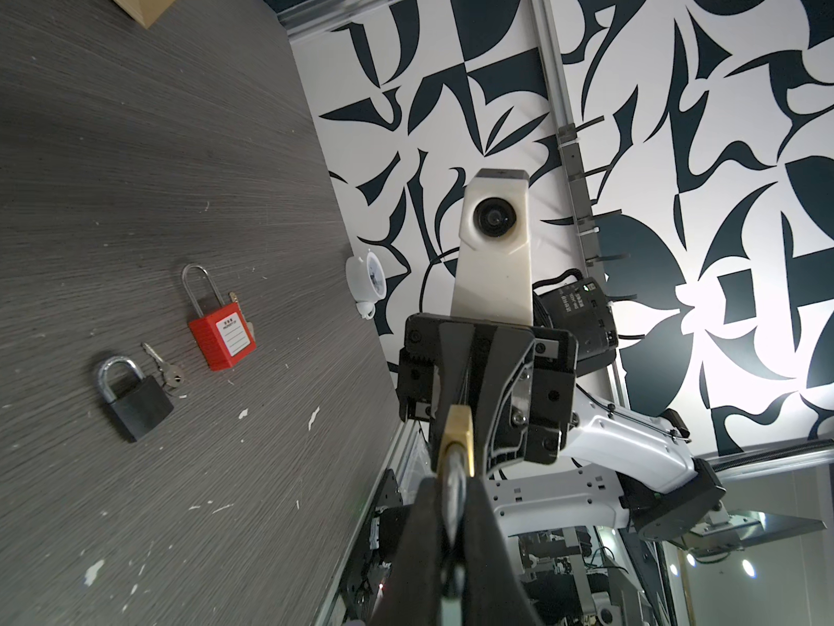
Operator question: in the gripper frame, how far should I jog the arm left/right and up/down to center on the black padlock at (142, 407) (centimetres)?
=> It's 20.1cm to the left and 7.6cm down.
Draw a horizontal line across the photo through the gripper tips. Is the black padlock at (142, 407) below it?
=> No.
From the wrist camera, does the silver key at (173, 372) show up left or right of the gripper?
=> From what I can see, left.
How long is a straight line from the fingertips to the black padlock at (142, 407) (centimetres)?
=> I estimate 24.5cm.
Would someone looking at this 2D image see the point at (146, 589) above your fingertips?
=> No.
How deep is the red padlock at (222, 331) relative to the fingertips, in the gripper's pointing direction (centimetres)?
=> Around 19.7cm to go.
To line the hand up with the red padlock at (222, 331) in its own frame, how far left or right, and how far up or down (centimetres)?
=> Move the gripper 19.0cm to the left and 6.9cm down.
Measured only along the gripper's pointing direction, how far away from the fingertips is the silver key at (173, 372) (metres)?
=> 0.158m from the fingertips.
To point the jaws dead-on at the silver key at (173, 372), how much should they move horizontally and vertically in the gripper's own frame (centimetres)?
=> The alignment correction needed for the silver key at (173, 372) in the tool frame is 20.9cm to the left and 8.0cm down.
